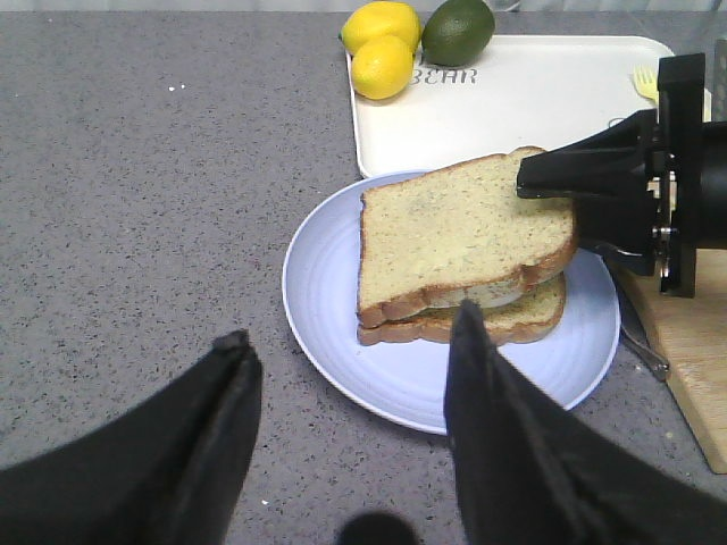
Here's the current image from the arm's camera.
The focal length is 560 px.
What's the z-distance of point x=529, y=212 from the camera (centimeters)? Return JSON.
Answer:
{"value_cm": 34.5}
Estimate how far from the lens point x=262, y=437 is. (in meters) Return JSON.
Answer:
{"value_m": 0.323}
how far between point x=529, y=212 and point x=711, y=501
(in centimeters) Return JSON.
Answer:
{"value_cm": 29.0}
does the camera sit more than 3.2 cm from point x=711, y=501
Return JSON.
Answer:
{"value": true}
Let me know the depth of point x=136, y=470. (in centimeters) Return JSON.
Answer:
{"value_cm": 6.8}
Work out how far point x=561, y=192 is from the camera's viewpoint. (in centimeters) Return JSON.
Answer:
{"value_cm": 30.8}
